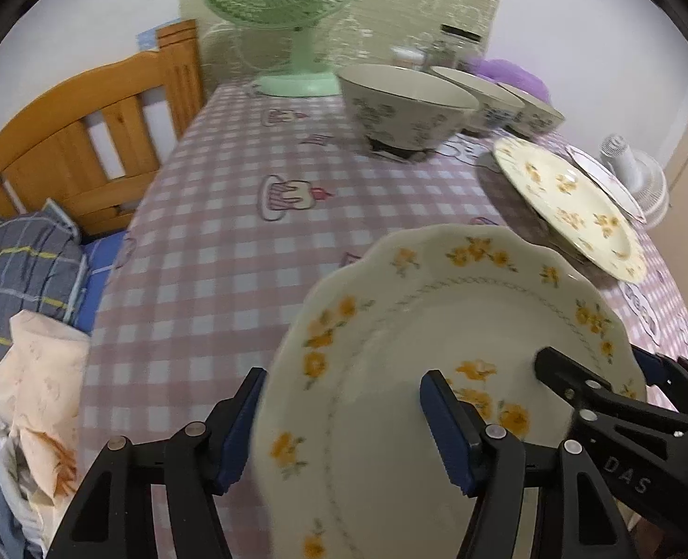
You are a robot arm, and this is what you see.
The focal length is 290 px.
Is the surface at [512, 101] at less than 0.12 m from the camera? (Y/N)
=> N
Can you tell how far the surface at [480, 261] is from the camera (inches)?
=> 5.6 in
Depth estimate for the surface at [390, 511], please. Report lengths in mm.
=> 85 mm
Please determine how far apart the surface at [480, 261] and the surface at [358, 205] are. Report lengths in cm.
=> 9.4 cm
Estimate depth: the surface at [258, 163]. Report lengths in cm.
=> 22.2 cm
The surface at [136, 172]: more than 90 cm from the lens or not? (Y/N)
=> N
